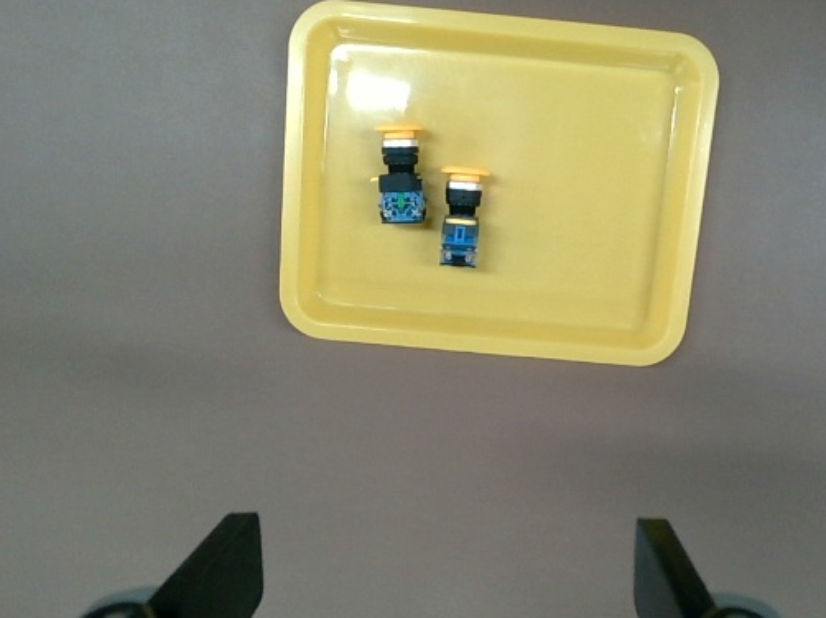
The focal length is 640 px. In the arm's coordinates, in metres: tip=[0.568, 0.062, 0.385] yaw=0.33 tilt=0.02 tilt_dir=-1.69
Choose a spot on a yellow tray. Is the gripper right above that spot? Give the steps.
Yellow tray: at (584, 117)
Where the gripper would land: (482, 311)
Gap right in the picture ≈ 0.087 m
Gap up in the picture ≈ 0.161 m
Picture right, in the arm's axes = (cos(yaw), sin(yaw)) = (cos(0.33), sin(0.33)) = (0.946, 0.324)
Picture up, in the arm's axes = (-sin(yaw), cos(yaw)) = (-0.324, 0.946)
Move = gap right × picture right + gap up × picture up = 0.087 × (0.946, 0.324) + 0.161 × (-0.324, 0.946) = (0.030, 0.180) m
Target = tip + move = (0.568, 0.062) + (0.030, 0.180) = (0.598, 0.242) m
Distance to move = √(0.030² + 0.180²) = 0.182 m
Lined up (within 0.02 m)? 0.182 ≥ 0.02, so no
